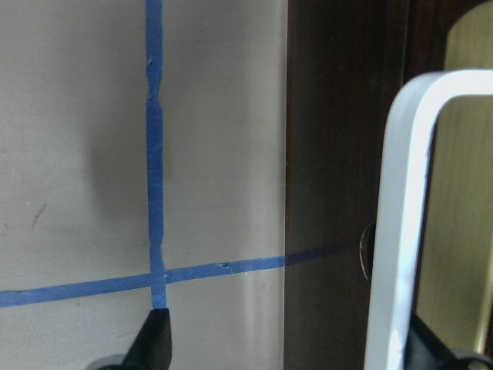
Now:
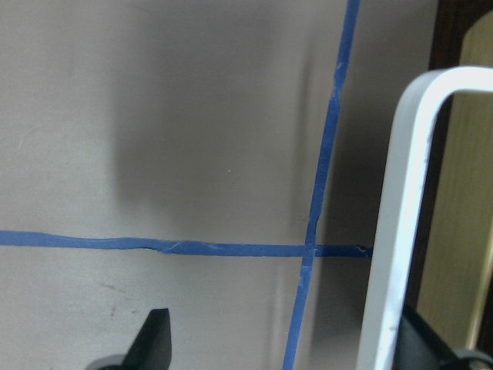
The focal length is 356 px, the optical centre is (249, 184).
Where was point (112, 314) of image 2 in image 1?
out of view
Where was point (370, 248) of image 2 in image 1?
[234, 263]
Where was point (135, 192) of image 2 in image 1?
out of view
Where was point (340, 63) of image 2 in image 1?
[150, 58]
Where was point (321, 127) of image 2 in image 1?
[142, 136]
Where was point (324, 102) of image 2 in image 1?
[140, 106]
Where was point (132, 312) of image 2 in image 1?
out of view
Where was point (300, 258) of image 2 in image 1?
[148, 288]
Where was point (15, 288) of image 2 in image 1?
out of view
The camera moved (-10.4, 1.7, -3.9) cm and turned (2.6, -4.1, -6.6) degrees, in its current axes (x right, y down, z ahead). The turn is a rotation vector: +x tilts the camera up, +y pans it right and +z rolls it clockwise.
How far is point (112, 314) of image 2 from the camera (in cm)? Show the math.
Same point in image 1: out of view, so can't triangulate
Depth: about 26.1 cm
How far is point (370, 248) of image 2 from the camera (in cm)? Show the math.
Same point in image 1: (234, 263)
Lens distortion: small
Without the rotation = (234, 263) rotated by (-2.6, 4.1, 6.6) degrees = (249, 279)
Shift in x = 249 - 370 = -121 px
Pixels from centre = 249 - 249 = 0 px
Depth = (focal length * move right - pixels from centre * move ahead) / shift = (356 * (-10.4) - 0 * (-3.9)) / (-121) = (-3702.4 - 0) / (-121) = -3702.4 / (-121) = 30.6 cm
